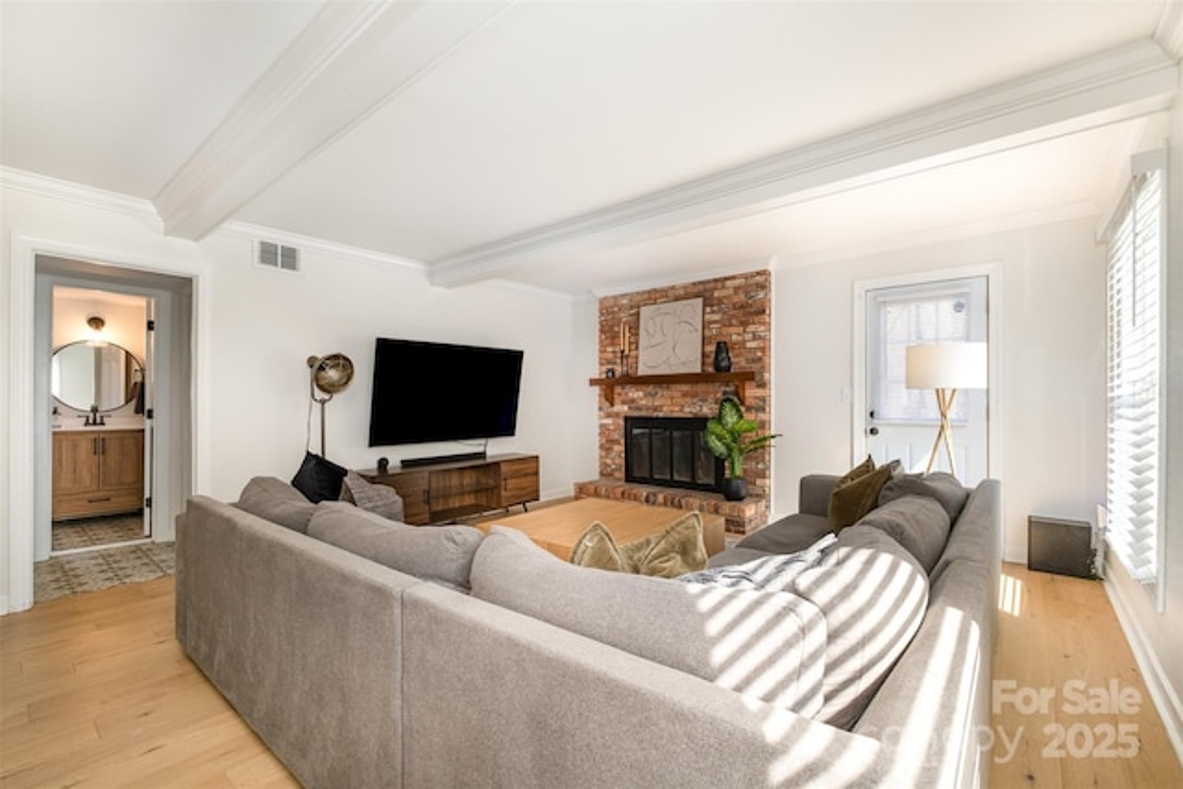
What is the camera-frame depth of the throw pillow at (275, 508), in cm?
217.9
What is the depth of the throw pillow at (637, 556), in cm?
158.0
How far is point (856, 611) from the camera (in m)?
1.031
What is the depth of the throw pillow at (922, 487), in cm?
238.1
